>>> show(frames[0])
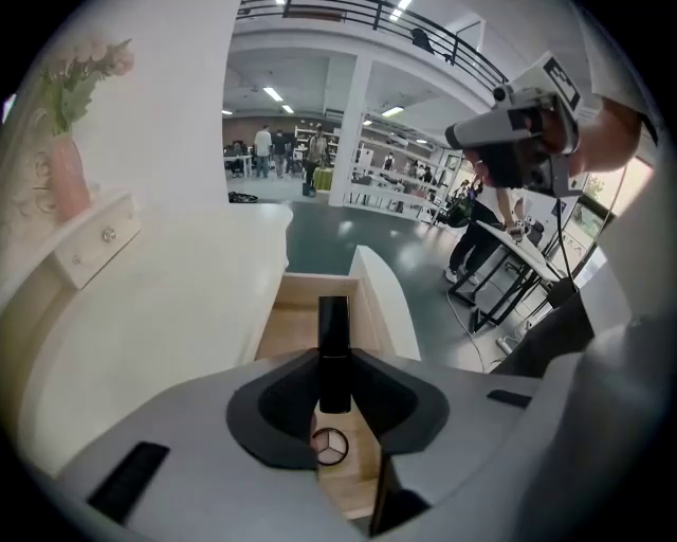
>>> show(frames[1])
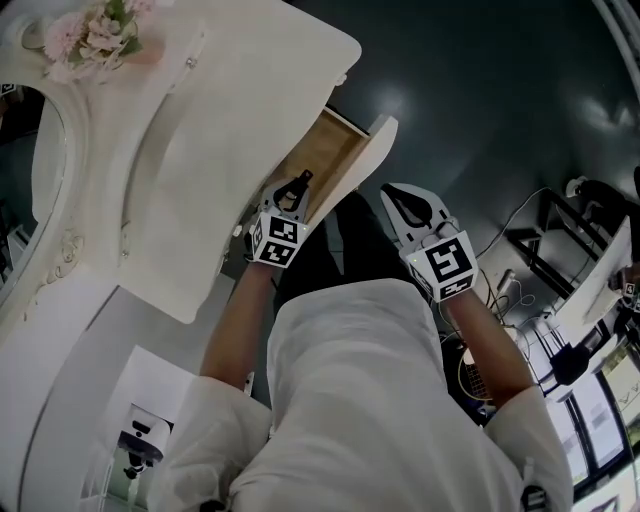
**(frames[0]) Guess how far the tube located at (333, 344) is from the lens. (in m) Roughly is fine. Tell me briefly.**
Looks like 0.1 metres.

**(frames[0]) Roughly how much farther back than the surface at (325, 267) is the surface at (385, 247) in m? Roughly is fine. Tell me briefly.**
About 0.5 metres.

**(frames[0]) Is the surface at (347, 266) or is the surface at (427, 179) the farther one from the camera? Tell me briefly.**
It would be the surface at (427, 179).

